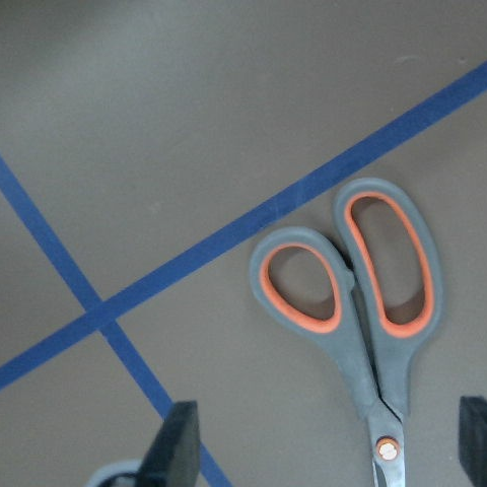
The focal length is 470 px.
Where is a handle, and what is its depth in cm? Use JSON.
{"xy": [394, 354], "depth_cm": 21.0}
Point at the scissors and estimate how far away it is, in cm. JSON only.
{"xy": [380, 400], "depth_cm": 21.8}
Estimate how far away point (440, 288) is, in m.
0.204
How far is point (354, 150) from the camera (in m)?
0.198
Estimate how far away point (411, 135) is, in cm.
19.5
